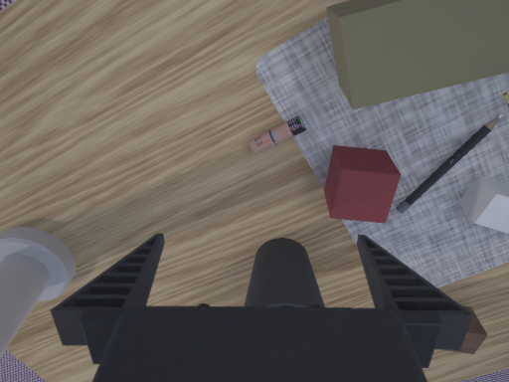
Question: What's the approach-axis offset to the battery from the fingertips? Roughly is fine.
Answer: Approximately 18 cm.

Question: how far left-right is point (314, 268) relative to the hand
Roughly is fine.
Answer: I'd say 6 cm to the right.

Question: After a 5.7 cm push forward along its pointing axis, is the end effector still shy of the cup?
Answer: Yes

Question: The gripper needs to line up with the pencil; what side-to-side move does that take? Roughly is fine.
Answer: It's 17 cm to the right.

